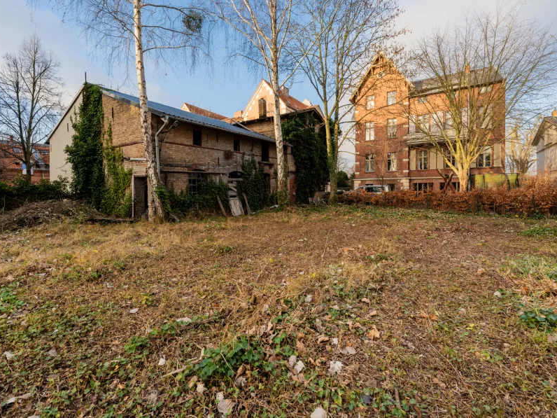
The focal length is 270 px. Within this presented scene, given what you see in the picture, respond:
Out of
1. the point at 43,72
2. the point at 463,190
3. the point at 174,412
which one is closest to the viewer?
the point at 174,412

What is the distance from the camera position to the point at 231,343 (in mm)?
2450

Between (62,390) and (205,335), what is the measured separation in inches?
46.0

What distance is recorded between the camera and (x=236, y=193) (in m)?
14.6

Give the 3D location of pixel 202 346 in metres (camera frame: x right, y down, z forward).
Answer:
(-0.74, 1.34, 2.60)

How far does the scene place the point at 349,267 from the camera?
171 inches

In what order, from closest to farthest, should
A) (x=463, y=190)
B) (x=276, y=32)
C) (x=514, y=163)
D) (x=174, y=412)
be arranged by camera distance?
(x=174, y=412) < (x=276, y=32) < (x=463, y=190) < (x=514, y=163)

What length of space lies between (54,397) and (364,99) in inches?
1016

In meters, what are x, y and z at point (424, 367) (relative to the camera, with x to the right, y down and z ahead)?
(1.22, 1.33, 2.21)

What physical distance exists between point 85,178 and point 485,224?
688 inches

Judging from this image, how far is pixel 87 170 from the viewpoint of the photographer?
13398 millimetres

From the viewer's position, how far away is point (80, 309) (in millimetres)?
3419

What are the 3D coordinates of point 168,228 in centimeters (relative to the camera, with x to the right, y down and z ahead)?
(-374, 67, 914)

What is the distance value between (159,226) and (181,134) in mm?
4882

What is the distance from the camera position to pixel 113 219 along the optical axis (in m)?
10.7

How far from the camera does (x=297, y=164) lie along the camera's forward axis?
1860 centimetres

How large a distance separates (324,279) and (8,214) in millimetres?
11960

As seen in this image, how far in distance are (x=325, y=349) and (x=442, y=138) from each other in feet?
71.7

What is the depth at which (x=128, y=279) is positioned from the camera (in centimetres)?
448

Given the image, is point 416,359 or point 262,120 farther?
point 262,120

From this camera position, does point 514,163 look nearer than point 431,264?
No

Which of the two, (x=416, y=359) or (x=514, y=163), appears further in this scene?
(x=514, y=163)

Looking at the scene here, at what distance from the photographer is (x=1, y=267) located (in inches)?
199
